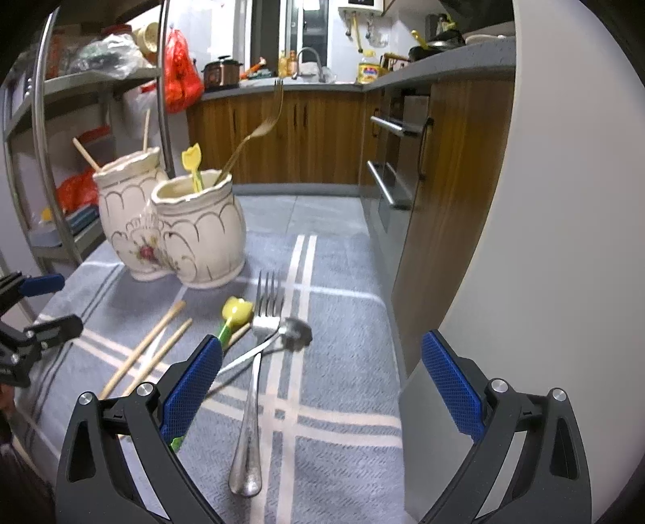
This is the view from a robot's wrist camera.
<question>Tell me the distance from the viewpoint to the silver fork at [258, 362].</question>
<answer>16.7 centimetres</answer>
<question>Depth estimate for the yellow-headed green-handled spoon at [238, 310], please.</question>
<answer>19.5 centimetres</answer>
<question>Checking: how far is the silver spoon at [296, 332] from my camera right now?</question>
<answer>19.2 centimetres</answer>
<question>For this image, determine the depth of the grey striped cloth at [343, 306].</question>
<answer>21.5 centimetres</answer>
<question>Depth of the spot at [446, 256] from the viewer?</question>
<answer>41.1 centimetres</answer>
